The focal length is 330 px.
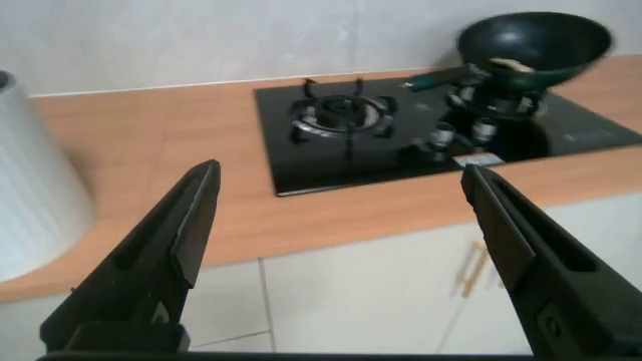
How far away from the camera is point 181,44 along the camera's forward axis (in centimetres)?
75.8

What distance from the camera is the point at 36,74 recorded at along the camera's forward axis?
739mm

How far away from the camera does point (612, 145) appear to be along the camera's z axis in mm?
531

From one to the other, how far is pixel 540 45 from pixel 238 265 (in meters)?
0.77

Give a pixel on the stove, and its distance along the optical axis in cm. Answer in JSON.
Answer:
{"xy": [421, 130], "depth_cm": 62.1}

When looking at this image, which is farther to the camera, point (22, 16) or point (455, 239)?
point (22, 16)

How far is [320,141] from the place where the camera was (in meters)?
0.59

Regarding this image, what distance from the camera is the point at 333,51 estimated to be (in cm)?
84.6

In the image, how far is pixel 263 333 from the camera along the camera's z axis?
0.53 m

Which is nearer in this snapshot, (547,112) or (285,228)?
(285,228)

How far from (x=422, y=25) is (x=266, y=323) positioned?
2.624 ft

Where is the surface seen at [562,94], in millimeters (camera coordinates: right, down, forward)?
(538, -187, 722)

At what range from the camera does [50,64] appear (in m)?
0.73

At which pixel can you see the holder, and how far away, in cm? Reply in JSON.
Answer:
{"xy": [36, 191], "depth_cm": 36.9}

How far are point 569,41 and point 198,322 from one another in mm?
842

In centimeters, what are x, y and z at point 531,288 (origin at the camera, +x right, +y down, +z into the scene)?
(5.6, 2.9, 8.7)

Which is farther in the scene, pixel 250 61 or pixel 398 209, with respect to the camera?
pixel 250 61

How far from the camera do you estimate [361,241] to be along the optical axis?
0.42 metres

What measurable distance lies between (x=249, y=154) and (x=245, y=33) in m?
0.38
